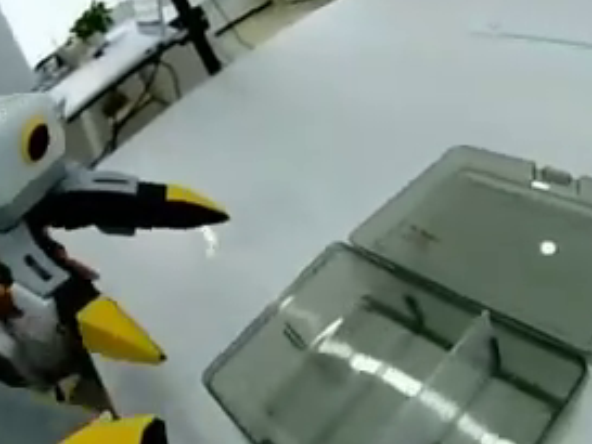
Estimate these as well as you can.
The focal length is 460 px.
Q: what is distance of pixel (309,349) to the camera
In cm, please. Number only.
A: 27.6
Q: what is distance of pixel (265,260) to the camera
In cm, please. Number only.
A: 36.2
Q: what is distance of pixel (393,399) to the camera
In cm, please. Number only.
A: 22.7
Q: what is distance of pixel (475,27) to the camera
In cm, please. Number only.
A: 53.3
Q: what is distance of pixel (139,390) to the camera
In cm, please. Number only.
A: 32.2
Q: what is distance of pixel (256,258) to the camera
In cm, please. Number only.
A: 36.9
